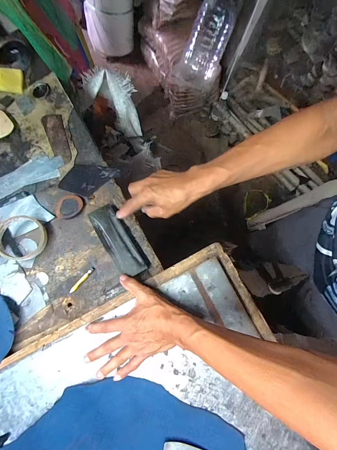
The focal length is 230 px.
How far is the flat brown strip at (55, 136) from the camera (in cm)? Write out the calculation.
Edge pixels: (51, 114), (64, 164)
Actual size ≈ 11.8 cm
Size in pixels = √((64 - 51)² + (164 - 114)²) = 52 px
Distance from the camera = focal length × actual size / size in pixels = 230 × 11.8 / 52 = 52.2 cm
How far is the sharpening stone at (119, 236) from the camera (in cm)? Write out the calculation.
Edge pixels: (98, 208), (139, 274)
Actual size ≈ 14.9 cm
Size in pixels = √((139 - 98)² + (274 - 208)²) = 78 px
Distance from the camera = focal length × actual size / size in pixels = 230 × 14.9 / 78 = 43.9 cm
